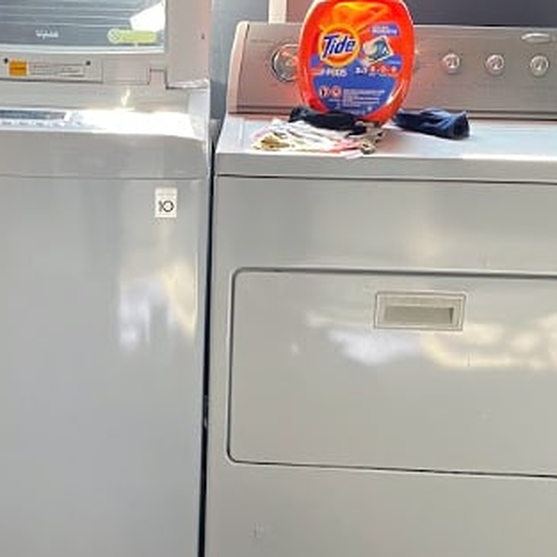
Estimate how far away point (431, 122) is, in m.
1.941
